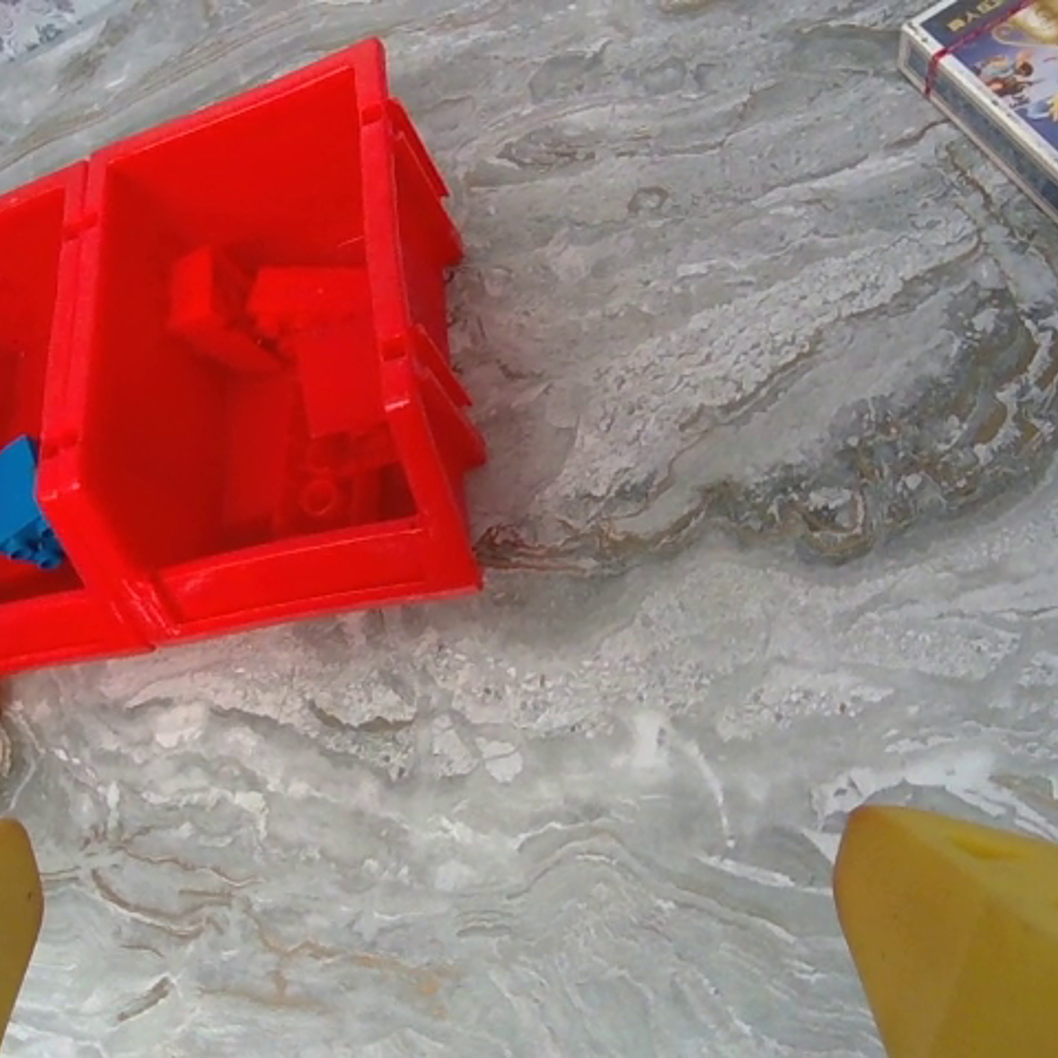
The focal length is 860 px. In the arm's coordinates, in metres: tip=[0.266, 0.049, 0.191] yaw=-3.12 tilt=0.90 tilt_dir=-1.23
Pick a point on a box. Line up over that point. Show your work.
Box: at (1030, 76)
Where the gripper would land: (672, 872)
Offset right in the image ≈ 0.139 m
Offset up in the image ≈ 0.221 m
Image right, in the arm's axes = (cos(yaw), sin(yaw)) = (cos(-3.12), sin(-3.12)) = (-1.000, -0.022)
Image up, in the arm's axes = (-sin(yaw), cos(yaw)) = (0.022, -1.000)
Move = offset right × image right + offset up × image up = 0.139 × (-1.000, -0.022) + 0.221 × (0.022, -1.000) = (-0.134, -0.224) m
Target = tip + move = (0.266, 0.049) + (-0.134, -0.224) = (0.132, -0.175) m
Distance to move = √((-0.134)² + (-0.224)²) = 0.261 m
Lined up to begin with (within 0.02 m)? 0.261 ≥ 0.02, so no
